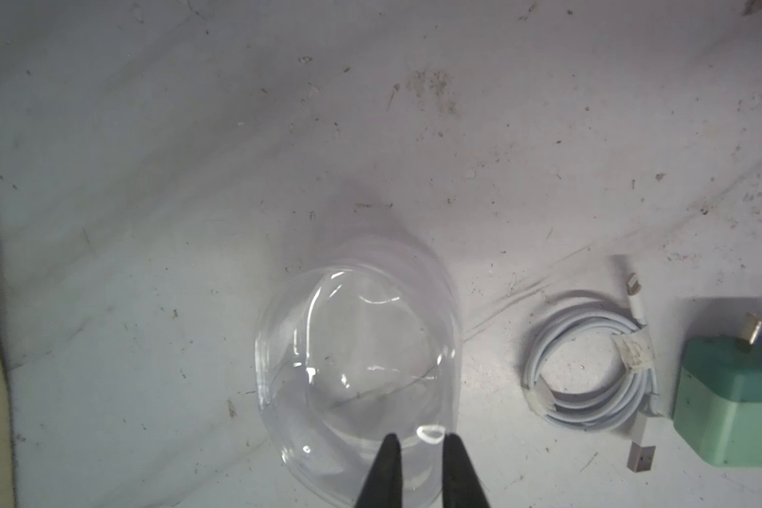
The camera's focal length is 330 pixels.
Question: How much further along its pointing direction must the tool tip go to reach the level of the mint green plug adapter (cm)?
Answer: Around 3.2 cm.

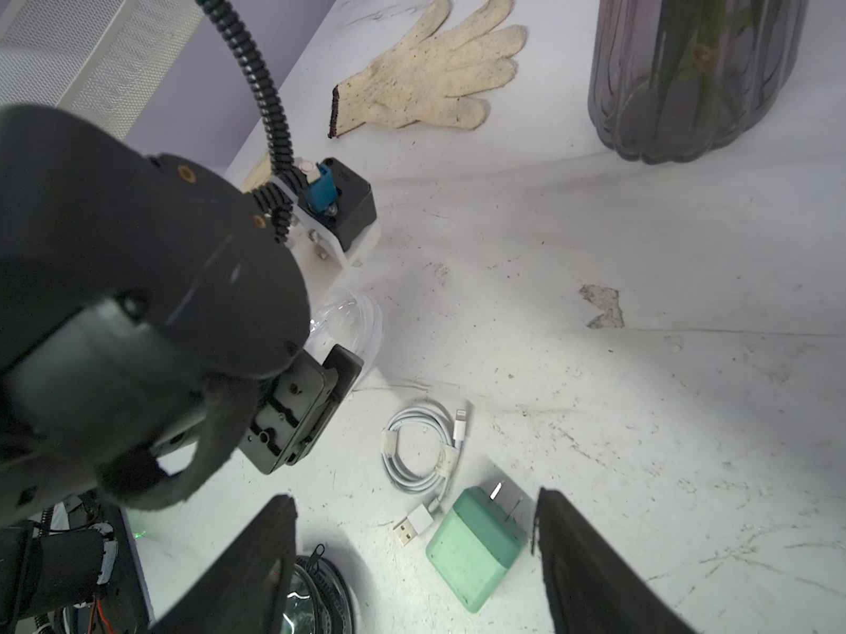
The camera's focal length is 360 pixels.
Question: How much further along its pointing direction must the tool tip go to reach the level of the cream knitted glove at (x=415, y=82) (cm)?
Answer: Around 37.2 cm.

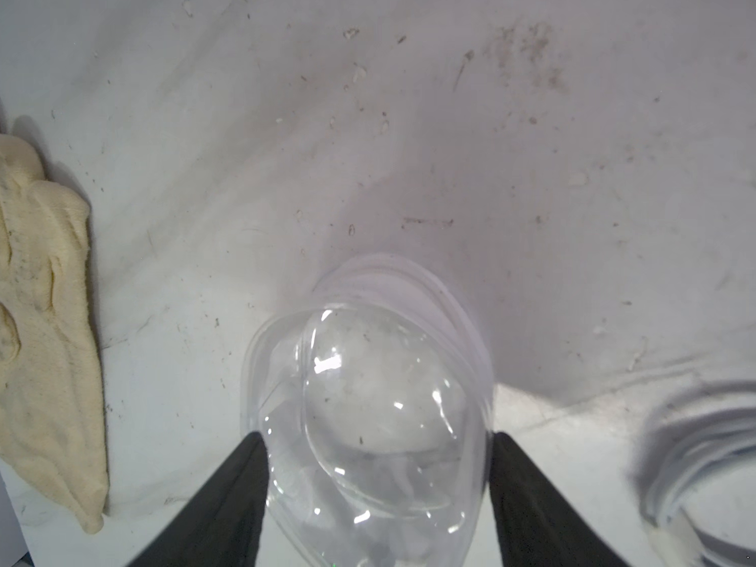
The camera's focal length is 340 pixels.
Question: How much further along its pointing direction must the tool tip go to reach the level of the cream fabric glove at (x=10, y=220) (cm)?
Answer: Around 10.2 cm.

